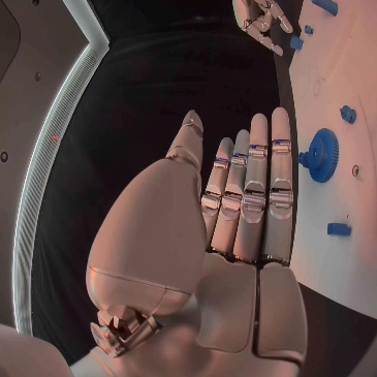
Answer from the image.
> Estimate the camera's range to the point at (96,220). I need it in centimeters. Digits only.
62.1
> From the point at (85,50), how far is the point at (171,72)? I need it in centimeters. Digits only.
86.8
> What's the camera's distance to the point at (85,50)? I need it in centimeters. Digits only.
73.6
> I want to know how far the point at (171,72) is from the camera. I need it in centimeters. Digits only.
67.8
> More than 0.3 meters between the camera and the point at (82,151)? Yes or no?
Yes.
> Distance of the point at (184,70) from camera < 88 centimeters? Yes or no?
Yes.
